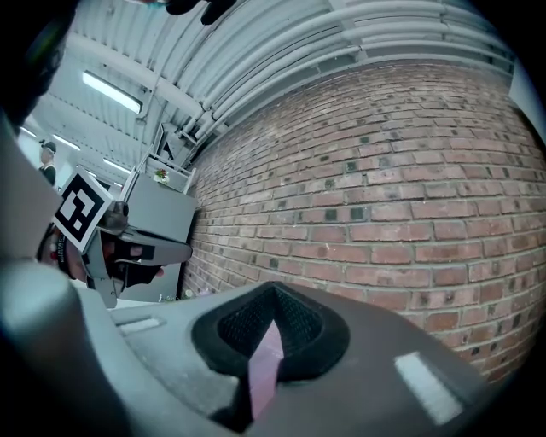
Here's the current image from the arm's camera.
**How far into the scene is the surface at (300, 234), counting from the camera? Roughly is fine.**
44 centimetres

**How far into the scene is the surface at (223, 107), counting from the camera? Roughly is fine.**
103 centimetres

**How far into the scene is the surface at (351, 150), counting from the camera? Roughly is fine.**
41 centimetres

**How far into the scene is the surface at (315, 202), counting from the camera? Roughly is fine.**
44 centimetres

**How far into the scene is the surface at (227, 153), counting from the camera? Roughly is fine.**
111 centimetres

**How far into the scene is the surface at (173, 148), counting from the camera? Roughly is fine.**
170 centimetres

